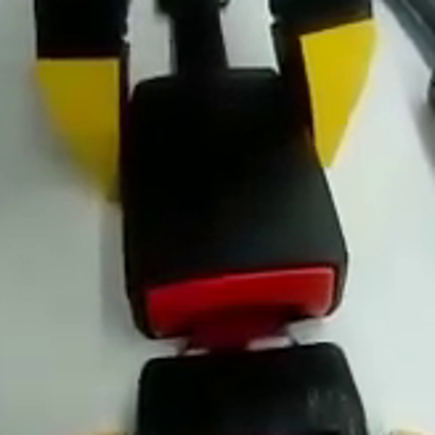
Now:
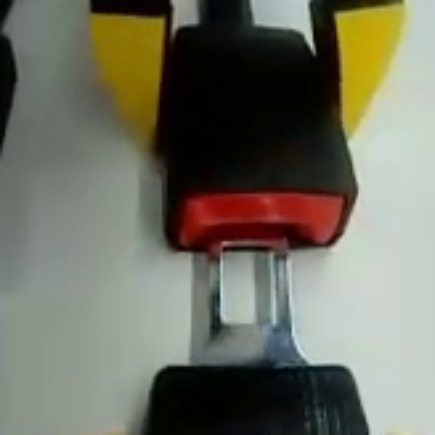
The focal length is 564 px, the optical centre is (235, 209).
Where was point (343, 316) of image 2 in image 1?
out of view
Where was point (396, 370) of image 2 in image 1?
out of view
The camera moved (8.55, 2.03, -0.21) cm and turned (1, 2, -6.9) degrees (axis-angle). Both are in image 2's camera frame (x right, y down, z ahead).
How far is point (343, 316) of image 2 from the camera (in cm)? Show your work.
Match in image 1: out of view, so can't triangulate
Estimated depth ≈ 15.7 cm
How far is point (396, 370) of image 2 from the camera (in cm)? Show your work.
Match in image 1: out of view, so can't triangulate
Estimated depth ≈ 14.9 cm
